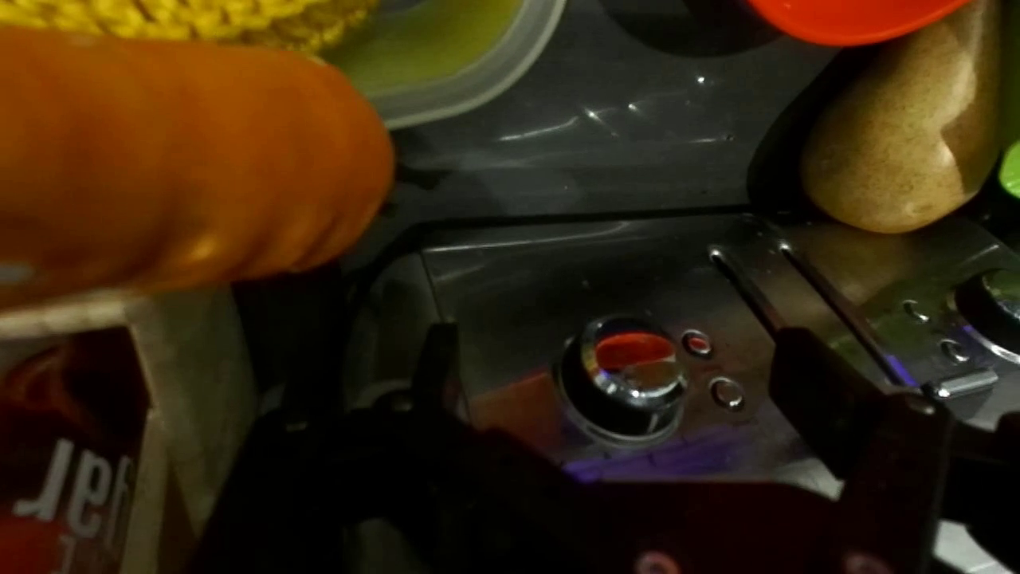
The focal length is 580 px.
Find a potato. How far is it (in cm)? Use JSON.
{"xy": [892, 144], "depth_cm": 21.6}
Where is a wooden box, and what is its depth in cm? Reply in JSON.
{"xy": [190, 398], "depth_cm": 14.2}
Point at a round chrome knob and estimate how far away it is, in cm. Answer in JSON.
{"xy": [629, 370], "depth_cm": 15.8}
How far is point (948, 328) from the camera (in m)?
0.22
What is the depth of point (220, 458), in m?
0.16
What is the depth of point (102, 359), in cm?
14.4
